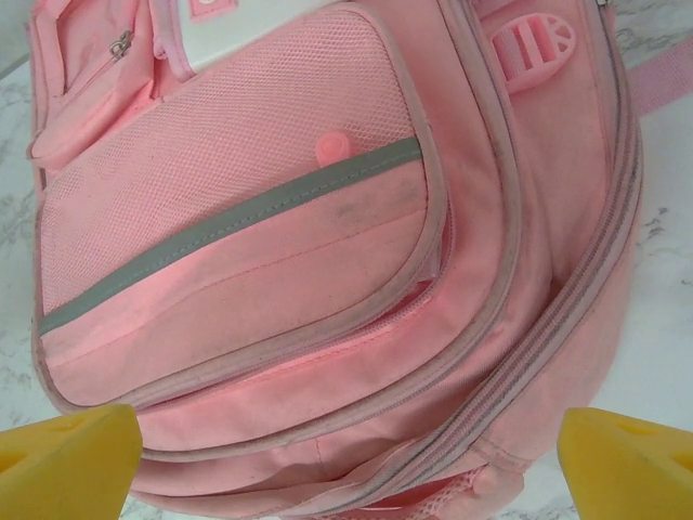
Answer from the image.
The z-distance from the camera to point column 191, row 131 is 204 mm.
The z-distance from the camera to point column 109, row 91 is 230 mm.
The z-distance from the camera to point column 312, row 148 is 174 mm.
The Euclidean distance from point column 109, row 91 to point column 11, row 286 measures 364 mm.
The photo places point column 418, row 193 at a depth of 149 mm.
